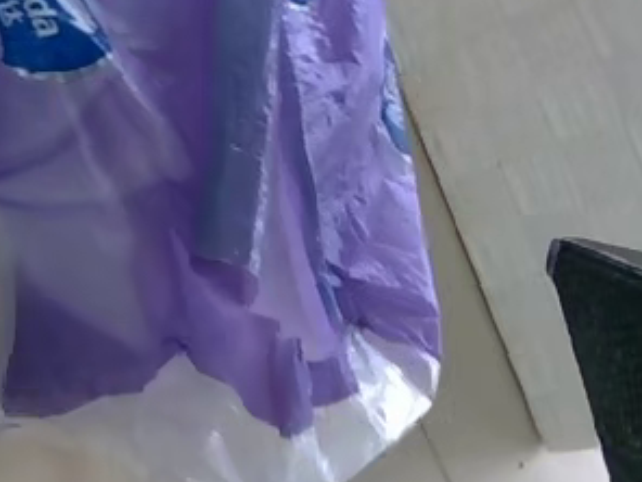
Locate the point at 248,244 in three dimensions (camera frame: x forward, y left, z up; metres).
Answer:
(0.121, 0.010, 0.000)

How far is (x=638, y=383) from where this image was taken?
3.59 inches

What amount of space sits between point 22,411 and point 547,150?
1.118 ft

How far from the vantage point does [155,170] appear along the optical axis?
0.123m

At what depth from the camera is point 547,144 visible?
1.382ft

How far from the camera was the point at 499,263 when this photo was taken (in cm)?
44.6

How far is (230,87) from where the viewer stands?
0.125 metres

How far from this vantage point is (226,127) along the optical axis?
125 millimetres

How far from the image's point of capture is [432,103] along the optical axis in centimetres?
44.4

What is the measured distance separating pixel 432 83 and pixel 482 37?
1.37 inches

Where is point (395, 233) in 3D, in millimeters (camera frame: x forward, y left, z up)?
(181, -15, 2)

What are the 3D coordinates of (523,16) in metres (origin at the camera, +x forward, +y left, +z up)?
(0.405, -0.091, 0.103)

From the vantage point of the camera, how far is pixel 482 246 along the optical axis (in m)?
0.447

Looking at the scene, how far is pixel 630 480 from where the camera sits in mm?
94
